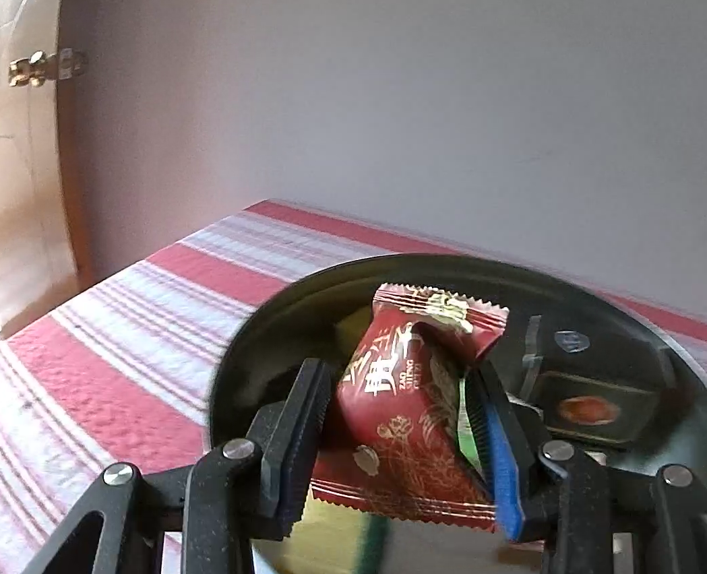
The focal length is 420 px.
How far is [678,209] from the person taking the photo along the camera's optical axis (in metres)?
0.359

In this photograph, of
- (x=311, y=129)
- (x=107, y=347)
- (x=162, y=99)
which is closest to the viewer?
(x=107, y=347)

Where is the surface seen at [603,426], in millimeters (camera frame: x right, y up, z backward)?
(146, -86, -205)

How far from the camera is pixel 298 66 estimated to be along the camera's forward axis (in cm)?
47.6

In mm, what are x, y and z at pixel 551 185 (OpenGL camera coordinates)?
(220, 112, -417)

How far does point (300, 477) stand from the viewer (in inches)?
3.18

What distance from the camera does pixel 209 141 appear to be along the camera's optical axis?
582 mm

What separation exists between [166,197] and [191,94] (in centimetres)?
19.2

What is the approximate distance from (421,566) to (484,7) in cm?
48.7

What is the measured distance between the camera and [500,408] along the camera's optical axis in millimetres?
89

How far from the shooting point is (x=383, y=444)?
9.2cm

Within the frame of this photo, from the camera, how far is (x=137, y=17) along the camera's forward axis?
21.13 inches

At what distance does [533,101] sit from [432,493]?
425 mm

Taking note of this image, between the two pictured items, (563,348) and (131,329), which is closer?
(563,348)

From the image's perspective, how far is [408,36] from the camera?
16.04 inches

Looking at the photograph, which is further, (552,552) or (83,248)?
(83,248)

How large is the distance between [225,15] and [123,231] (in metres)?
0.487

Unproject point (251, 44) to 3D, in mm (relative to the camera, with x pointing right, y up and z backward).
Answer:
(-147, 326, -487)

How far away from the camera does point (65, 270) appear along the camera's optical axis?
0.695 meters

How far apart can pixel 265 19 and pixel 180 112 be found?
21.4 centimetres

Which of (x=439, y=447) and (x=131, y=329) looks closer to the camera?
(x=439, y=447)

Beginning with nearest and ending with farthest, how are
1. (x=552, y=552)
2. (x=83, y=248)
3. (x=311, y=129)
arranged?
(x=552, y=552)
(x=311, y=129)
(x=83, y=248)

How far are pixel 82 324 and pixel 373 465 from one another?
0.310 metres
